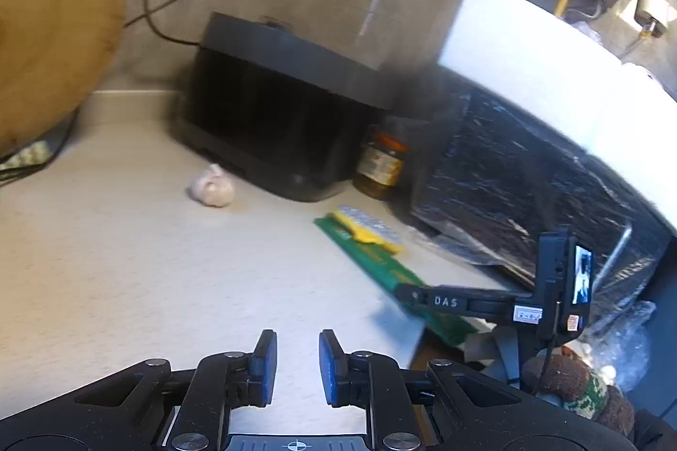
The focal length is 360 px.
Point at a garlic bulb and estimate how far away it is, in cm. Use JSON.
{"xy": [213, 187], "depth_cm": 40.6}
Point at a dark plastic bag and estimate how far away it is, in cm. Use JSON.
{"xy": [524, 185], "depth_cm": 46.5}
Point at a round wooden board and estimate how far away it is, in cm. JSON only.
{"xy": [31, 41], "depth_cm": 26.7}
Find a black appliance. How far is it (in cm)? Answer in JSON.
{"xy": [285, 113], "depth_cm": 45.4}
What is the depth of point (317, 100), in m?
0.440
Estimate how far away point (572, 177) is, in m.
0.409
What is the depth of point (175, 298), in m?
0.276
